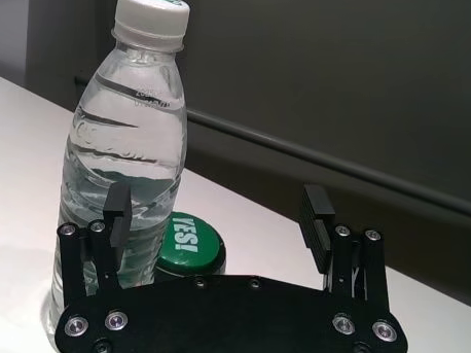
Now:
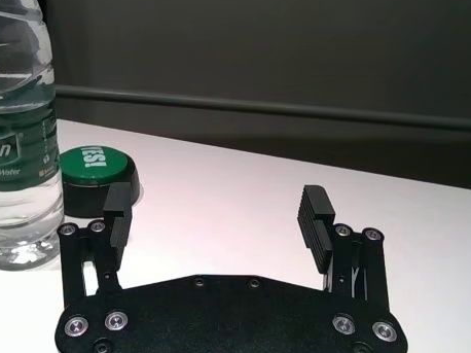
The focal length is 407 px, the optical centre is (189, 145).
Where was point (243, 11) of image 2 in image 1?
[364, 52]
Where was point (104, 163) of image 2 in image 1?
[196, 247]
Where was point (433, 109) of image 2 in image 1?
out of view
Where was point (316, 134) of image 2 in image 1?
[407, 199]
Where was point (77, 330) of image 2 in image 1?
on the gripper
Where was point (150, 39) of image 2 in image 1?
[254, 58]
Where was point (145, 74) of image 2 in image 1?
[239, 92]
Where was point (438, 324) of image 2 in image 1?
out of view
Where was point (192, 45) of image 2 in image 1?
[297, 75]
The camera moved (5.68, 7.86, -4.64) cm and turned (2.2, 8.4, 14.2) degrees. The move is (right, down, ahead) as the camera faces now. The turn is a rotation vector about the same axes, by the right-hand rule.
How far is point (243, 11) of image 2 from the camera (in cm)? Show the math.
In image 1: (364, 52)
Lens distortion: small
Without the rotation = (364, 52) rotated by (-2.2, -8.4, -14.2) degrees = (272, 41)
Disparity in y = 41 − 11 = 30 px
Pixels from centre = 41 − 145 = -104 px
Depth = (focal length × move down − pixels from centre × move ahead) / disparity = (407 × 7.86 − (-104) × (-4.64)) / 30 = (3199.02 − 482.56) / 30 = 2716.46 / 30 = 90.5 cm
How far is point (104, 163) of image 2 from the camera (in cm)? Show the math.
In image 1: (196, 247)
Lens distortion: small
Without the rotation = (196, 247) rotated by (-2.2, -8.4, -14.2) degrees = (164, 267)
Disparity in y = 267 − 163 = 104 px
Pixels from centre = 267 − 145 = 122 px
Depth = (focal length × move down − pixels from centre × move ahead) / disparity = (407 × 7.86 − 122 × (-4.64)) / 104 = (3199.02 − (-566.08)) / 104 = 3765.1 / 104 = 36.2 cm
